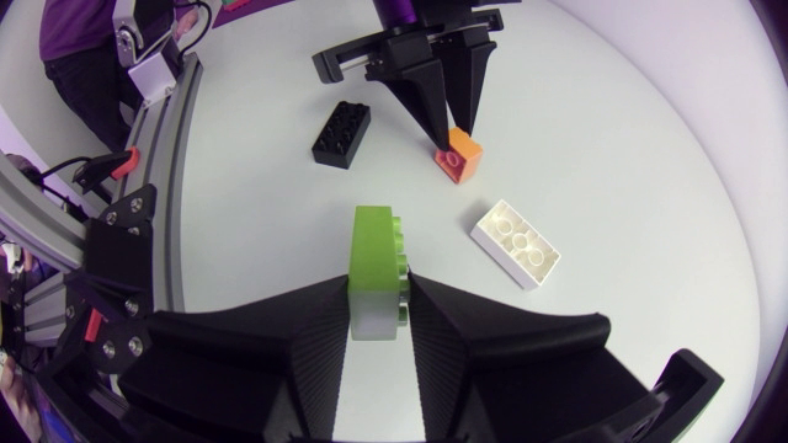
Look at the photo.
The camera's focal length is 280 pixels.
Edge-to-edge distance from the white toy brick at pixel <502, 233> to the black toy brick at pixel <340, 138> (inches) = 4.3
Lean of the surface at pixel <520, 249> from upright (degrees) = 88
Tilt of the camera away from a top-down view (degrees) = 26
